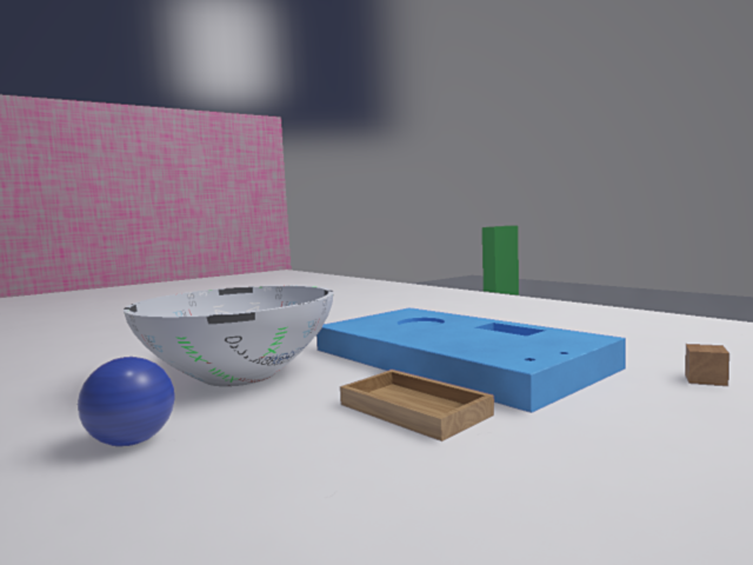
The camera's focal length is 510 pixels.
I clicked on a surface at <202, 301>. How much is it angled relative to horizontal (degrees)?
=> About 73°
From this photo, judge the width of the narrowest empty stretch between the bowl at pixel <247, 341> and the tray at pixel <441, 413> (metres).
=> About 0.047 metres
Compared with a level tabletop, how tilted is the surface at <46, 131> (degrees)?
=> About 90°
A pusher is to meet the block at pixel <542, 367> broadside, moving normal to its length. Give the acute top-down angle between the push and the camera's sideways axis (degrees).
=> About 39°
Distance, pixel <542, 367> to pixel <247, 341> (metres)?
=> About 0.166 metres
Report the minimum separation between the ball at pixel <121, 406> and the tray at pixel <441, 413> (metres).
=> About 0.087 metres
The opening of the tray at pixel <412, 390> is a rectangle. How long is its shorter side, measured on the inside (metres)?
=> About 0.036 metres
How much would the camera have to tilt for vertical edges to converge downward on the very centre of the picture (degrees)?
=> About 83°
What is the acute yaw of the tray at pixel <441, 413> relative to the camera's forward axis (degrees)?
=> About 42°
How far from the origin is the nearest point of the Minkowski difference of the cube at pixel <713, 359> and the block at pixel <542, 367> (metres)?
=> About 0.033 metres
